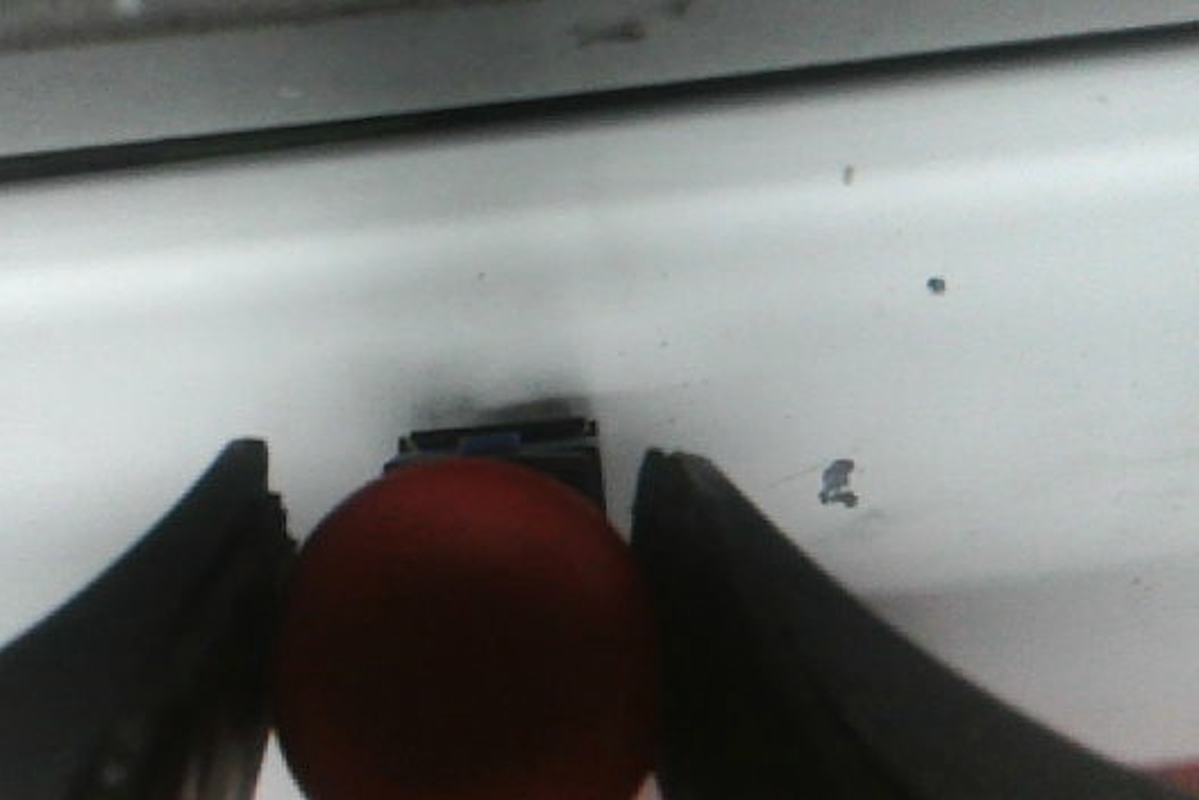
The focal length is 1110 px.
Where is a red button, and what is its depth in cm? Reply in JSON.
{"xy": [468, 655], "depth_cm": 10.0}
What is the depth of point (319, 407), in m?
0.182
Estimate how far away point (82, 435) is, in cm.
18.2
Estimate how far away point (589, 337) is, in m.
0.183
